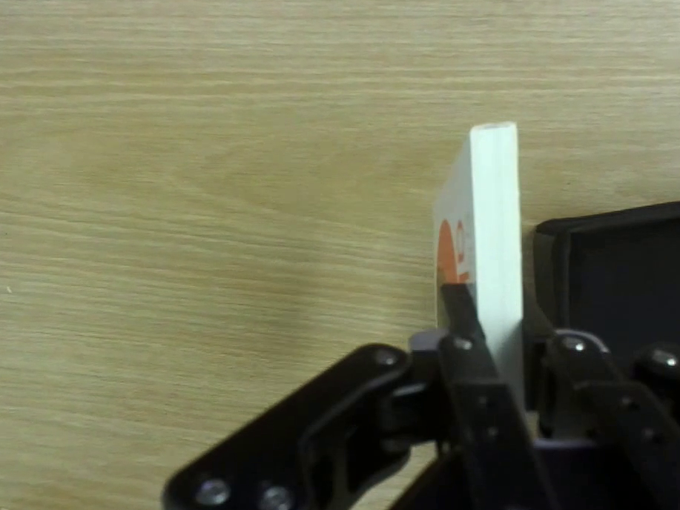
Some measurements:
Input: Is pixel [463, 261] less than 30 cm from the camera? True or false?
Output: True
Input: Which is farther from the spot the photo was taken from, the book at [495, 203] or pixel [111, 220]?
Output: Pixel [111, 220]
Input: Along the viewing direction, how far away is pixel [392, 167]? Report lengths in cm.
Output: 32 cm
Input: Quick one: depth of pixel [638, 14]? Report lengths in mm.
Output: 281 mm
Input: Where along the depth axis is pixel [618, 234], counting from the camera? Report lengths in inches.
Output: 11 in
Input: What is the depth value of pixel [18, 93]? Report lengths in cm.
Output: 36 cm
